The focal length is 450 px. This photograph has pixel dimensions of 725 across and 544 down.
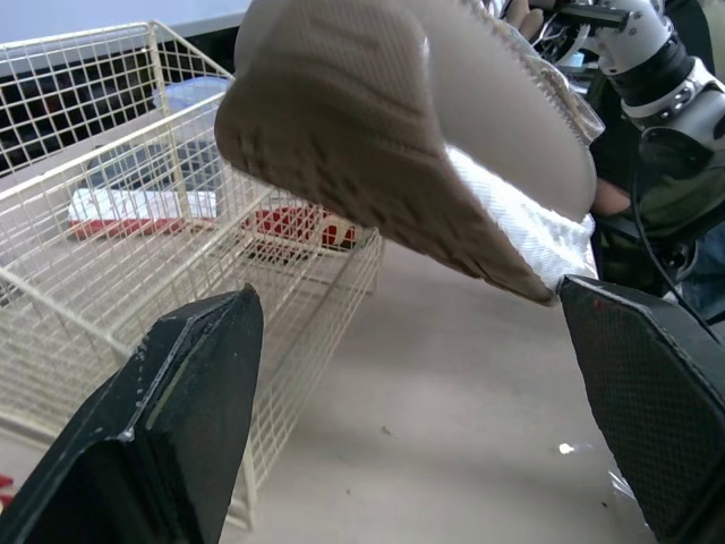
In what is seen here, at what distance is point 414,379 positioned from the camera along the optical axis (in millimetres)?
354

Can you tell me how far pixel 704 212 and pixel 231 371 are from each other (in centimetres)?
105.6

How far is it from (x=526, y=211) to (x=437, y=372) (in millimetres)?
279

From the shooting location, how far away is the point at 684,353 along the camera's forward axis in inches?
2.46

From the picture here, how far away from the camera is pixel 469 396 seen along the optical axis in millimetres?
343

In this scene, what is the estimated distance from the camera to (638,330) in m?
0.071

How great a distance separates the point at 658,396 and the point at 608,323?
17mm

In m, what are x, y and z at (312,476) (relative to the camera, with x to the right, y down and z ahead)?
(-0.034, 0.133, 0.281)

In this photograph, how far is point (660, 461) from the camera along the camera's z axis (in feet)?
0.217

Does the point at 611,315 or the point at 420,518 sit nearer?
the point at 611,315

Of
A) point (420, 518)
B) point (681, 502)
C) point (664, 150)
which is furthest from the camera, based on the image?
point (664, 150)

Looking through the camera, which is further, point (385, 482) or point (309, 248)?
point (309, 248)

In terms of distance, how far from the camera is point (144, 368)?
6.3cm

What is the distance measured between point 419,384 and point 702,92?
319 millimetres

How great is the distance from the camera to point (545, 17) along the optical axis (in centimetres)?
30.9

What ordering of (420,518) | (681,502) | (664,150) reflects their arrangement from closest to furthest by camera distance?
(681,502) < (420,518) < (664,150)

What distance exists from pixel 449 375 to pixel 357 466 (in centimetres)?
10.9

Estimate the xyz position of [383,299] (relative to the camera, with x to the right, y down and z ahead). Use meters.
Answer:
(0.018, 0.031, 0.430)

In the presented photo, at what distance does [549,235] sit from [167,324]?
8.4 centimetres

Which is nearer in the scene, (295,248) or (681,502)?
(681,502)

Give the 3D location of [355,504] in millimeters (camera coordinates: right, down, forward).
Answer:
(-6, 144, 269)

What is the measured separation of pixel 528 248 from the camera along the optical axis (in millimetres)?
101

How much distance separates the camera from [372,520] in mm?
262
